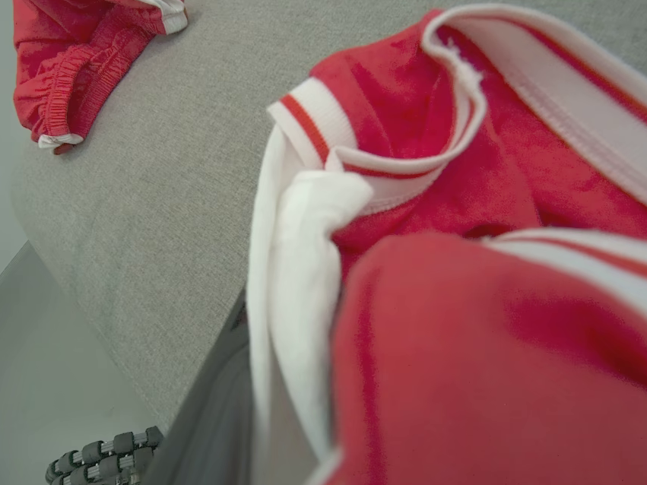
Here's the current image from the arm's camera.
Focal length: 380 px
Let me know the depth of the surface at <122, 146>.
around 29.9 cm
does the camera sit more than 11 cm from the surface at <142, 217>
yep
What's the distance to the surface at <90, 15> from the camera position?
around 29.9 cm
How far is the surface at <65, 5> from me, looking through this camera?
around 28.3 cm
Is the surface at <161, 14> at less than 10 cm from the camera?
nope
